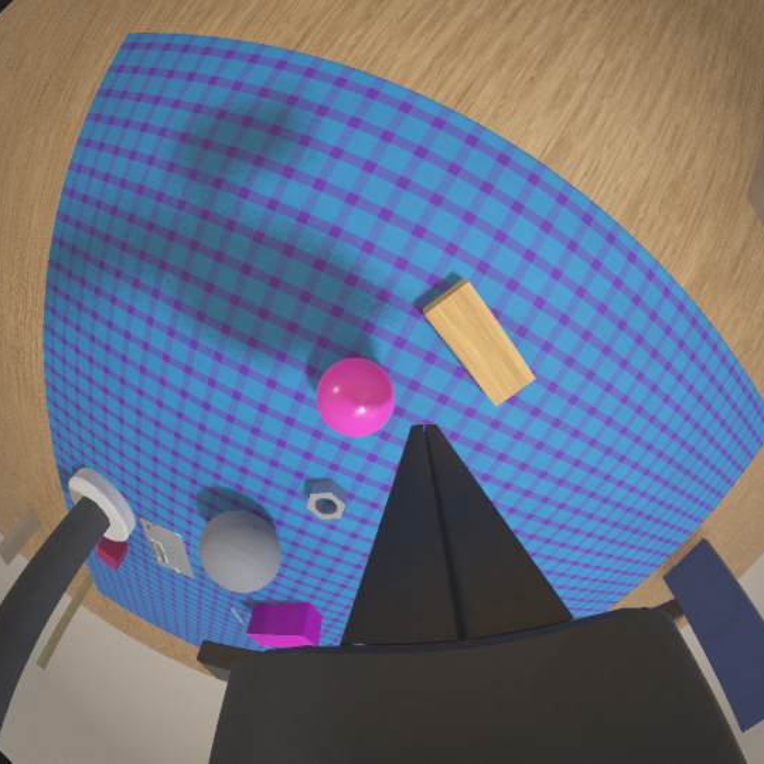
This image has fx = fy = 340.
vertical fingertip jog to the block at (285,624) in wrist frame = 265 millimeters down
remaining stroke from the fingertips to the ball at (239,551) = 24 millimeters
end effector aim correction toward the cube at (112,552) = 349 millimeters left; 203 millimeters down
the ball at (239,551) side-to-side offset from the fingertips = 123 millimeters left
